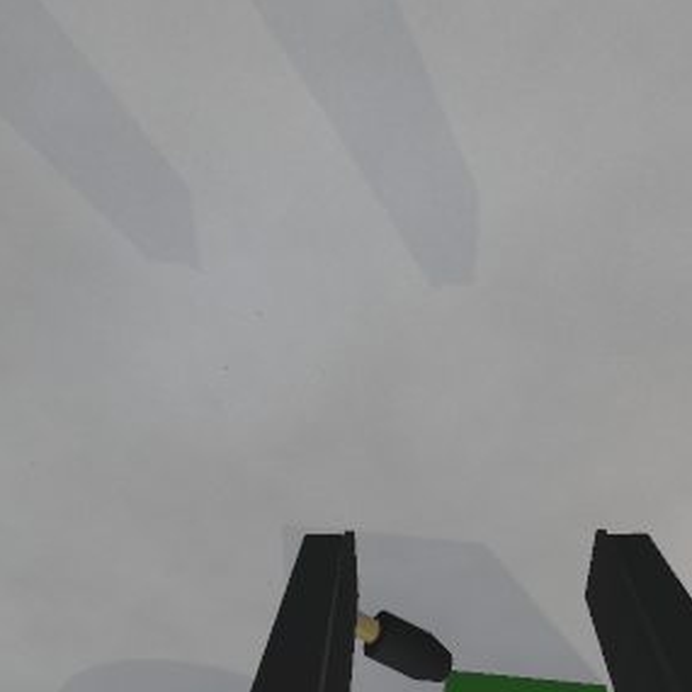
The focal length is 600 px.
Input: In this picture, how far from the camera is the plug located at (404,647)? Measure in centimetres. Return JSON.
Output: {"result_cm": 14.9}
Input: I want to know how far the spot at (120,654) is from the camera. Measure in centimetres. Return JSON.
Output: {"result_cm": 18.2}
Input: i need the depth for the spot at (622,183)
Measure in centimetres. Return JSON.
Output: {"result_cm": 9.5}
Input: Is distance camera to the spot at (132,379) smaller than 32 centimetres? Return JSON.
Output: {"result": true}
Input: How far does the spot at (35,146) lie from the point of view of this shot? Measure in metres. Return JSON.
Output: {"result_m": 0.108}
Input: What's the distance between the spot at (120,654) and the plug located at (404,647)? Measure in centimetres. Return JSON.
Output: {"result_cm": 8.6}
